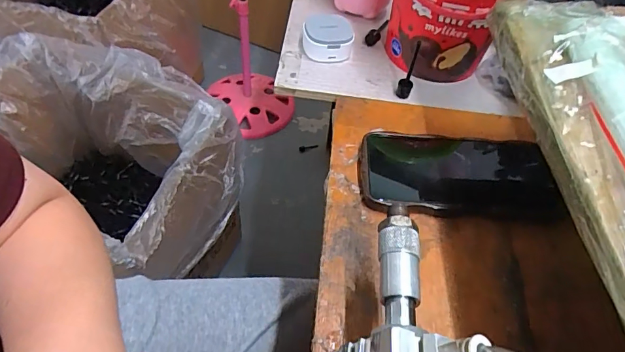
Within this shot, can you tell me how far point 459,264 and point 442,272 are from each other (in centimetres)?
1.6

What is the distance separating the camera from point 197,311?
0.430 metres

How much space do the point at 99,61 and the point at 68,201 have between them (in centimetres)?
58.2

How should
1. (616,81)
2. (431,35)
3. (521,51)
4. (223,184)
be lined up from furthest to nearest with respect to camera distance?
(223,184) → (431,35) → (521,51) → (616,81)

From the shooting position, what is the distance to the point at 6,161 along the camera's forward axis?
253 millimetres

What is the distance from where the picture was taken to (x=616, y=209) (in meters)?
0.187

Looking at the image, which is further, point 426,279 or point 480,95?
point 480,95

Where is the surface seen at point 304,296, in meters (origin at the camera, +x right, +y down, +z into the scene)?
(-0.008, 0.130, 0.469)

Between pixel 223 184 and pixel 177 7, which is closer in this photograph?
pixel 223 184

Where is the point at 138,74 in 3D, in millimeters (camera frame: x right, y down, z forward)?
(-311, -182, 759)

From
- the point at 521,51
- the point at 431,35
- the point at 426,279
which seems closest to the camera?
the point at 521,51

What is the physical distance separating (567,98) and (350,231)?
0.171 meters

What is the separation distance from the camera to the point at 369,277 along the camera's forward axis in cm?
30.5

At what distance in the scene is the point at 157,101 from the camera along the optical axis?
0.756 m

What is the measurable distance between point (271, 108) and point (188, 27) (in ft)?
1.149

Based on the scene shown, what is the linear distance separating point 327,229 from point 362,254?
0.034 metres

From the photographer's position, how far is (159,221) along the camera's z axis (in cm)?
61.0

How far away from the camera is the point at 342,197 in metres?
0.350

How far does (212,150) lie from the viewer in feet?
2.329

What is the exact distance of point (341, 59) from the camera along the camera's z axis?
0.458 m

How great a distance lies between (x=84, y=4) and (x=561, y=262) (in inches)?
47.98

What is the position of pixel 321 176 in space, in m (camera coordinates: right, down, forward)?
(0.027, 0.003, 1.326)

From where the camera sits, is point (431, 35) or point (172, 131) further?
point (172, 131)
